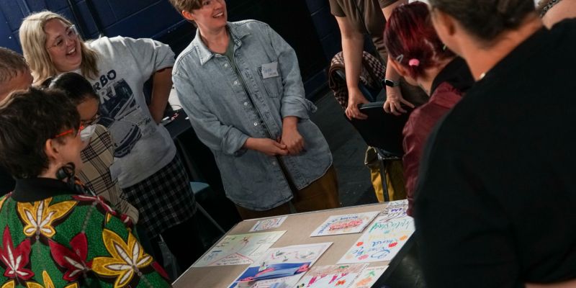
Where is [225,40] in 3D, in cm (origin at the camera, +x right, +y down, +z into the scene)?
(-27, -44, 284)

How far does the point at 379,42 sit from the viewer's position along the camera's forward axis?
120 inches

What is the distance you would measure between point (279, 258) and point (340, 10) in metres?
1.34

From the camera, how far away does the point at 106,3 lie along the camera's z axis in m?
5.55

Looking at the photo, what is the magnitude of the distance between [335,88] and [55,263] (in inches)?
71.8

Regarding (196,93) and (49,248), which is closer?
(49,248)

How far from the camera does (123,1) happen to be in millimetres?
5652

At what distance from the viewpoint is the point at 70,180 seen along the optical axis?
190 centimetres

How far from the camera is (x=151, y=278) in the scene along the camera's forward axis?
186 cm

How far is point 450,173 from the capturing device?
0.98 meters

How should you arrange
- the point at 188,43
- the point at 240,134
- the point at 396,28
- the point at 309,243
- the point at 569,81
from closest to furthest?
the point at 569,81, the point at 396,28, the point at 309,243, the point at 240,134, the point at 188,43

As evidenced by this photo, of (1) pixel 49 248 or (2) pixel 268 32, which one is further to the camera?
(2) pixel 268 32

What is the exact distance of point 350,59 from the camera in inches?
121

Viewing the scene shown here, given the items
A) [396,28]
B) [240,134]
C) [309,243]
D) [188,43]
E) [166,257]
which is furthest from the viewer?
[188,43]

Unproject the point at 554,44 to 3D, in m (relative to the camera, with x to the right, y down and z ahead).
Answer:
(0.40, -0.15, 0.99)

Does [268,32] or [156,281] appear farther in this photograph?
[268,32]

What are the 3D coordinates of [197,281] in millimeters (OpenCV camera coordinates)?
(-316, 480, 2307)

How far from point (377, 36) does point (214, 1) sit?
2.57 ft

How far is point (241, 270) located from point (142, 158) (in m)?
1.02

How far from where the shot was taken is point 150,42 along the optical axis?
3.18m

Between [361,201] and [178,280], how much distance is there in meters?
1.87

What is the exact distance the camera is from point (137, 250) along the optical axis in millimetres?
1840

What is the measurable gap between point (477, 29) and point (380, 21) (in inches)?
77.1
